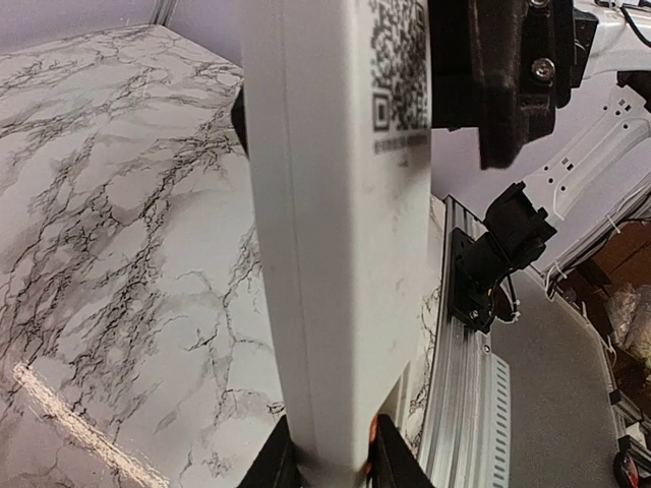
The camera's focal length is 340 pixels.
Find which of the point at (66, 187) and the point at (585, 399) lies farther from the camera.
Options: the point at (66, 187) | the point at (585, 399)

the point at (585, 399)

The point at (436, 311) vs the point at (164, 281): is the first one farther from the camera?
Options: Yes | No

Yes

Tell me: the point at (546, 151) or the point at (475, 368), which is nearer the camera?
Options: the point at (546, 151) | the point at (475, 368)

the point at (475, 368)

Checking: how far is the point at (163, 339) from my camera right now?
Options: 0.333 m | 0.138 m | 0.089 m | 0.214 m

0.214 m

